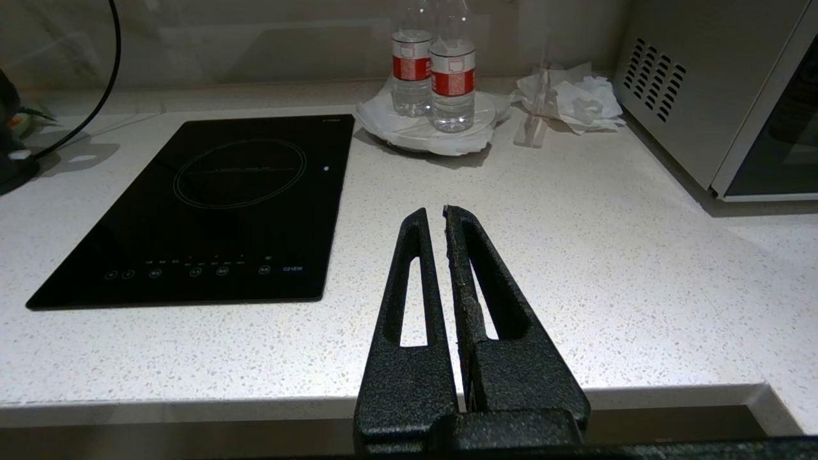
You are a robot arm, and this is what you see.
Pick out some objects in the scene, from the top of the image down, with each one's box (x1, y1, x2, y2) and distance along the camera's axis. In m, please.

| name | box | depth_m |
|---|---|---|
| clear plastic water bottle | [430, 0, 475, 133] | 0.556 |
| silver microwave oven | [614, 0, 818, 201] | 0.478 |
| clear plastic water bottle | [392, 0, 434, 117] | 0.608 |
| crumpled white tissue | [515, 63, 626, 134] | 0.678 |
| crumpled white tissue | [354, 78, 511, 156] | 0.661 |
| black induction cooktop | [27, 115, 354, 309] | 0.541 |

